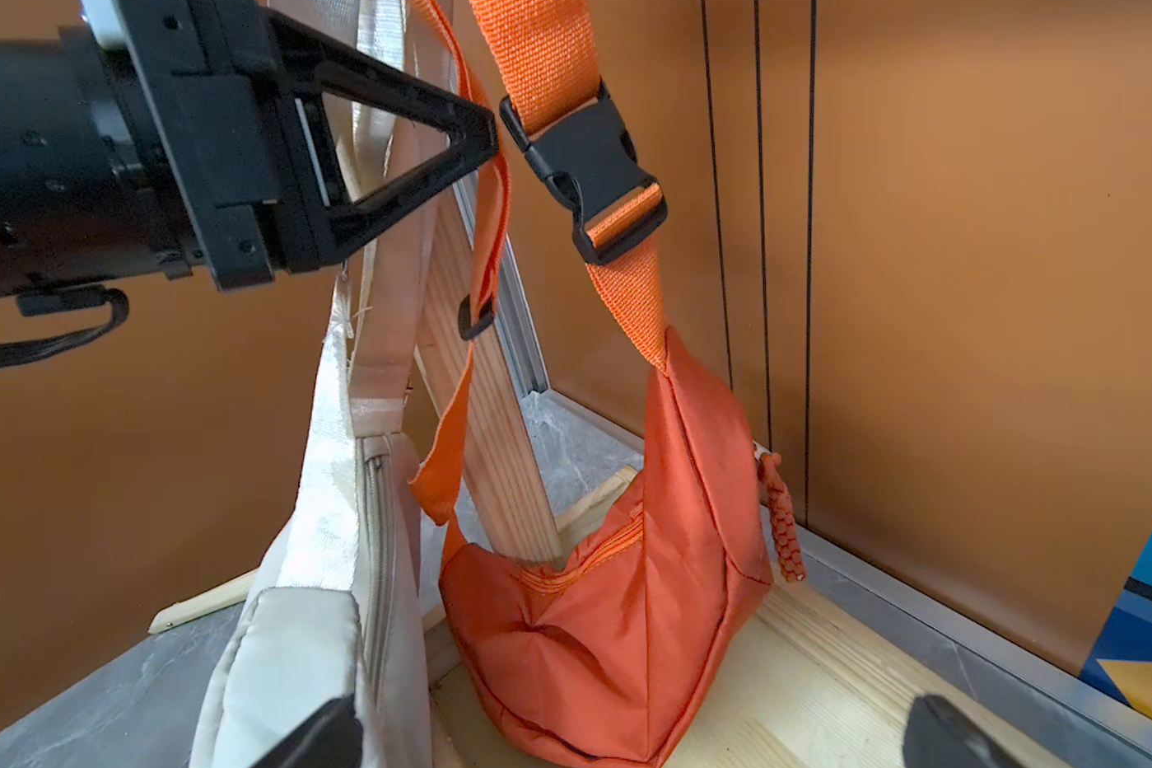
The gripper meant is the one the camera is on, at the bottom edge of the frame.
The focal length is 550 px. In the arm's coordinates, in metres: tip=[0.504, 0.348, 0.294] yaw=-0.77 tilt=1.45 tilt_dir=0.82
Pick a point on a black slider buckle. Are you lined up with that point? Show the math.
Black slider buckle: at (581, 156)
Going straight down, the gripper lands: below the image
Offset right in the image ≈ -0.012 m
Offset up in the image ≈ 0.168 m
Image right, in the arm's axes = (cos(yaw), sin(yaw)) = (cos(-0.77), sin(-0.77)) = (0.718, -0.696)
Image up, in the arm's axes = (-sin(yaw), cos(yaw)) = (0.696, 0.718)
Move = offset right * image right + offset up * image up = -0.012 * (0.718, -0.696) + 0.168 * (0.696, 0.718) = (0.108, 0.129) m
Target = tip + move = (0.504, 0.348) + (0.108, 0.129) = (0.612, 0.477) m
Length of the move = sqrt(0.108^2 + 0.129^2) = 0.168 m
Lined up (within 0.02 m)? 0.168 >= 0.02, so no
